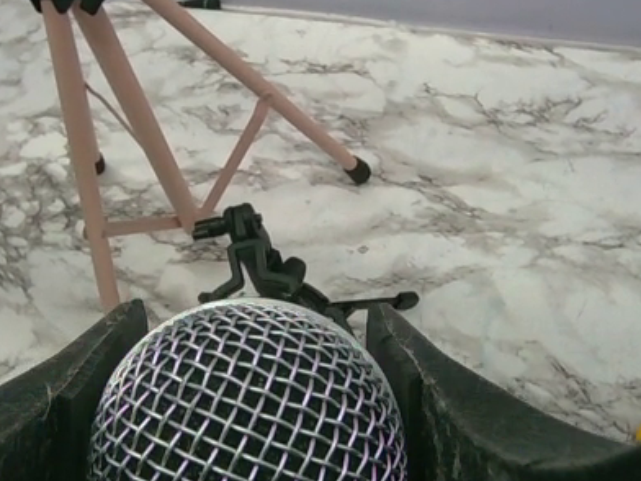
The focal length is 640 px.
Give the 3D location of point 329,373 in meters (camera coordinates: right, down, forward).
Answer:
(0.001, 0.020, 0.095)

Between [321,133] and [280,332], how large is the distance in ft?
1.451

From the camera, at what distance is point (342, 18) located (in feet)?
2.421

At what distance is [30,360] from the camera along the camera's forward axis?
0.539 m

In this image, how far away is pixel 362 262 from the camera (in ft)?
1.799

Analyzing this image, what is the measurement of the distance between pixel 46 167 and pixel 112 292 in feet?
0.971

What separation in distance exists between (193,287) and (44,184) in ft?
0.741

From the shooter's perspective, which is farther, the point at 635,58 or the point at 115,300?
the point at 635,58

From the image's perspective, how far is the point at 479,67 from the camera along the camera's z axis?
2.165 feet

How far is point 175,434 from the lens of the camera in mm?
76

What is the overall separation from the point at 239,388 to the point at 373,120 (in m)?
0.570

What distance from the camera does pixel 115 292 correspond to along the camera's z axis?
44.2 centimetres

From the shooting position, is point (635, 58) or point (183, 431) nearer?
point (183, 431)

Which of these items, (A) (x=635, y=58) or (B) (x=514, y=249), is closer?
(B) (x=514, y=249)

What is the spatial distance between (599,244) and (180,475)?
1.716 feet

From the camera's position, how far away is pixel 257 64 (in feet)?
2.340

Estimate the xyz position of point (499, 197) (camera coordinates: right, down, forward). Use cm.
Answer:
(15.5, -3.8, 56.6)

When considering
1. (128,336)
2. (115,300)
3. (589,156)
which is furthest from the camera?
(589,156)

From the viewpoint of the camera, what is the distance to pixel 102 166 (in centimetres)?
65.1

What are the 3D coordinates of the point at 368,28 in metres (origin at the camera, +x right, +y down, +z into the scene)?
(0.054, -0.238, 0.721)

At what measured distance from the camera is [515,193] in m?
0.566

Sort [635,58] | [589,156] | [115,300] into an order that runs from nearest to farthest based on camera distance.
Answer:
[115,300] < [589,156] < [635,58]

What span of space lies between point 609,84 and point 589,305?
0.802 ft
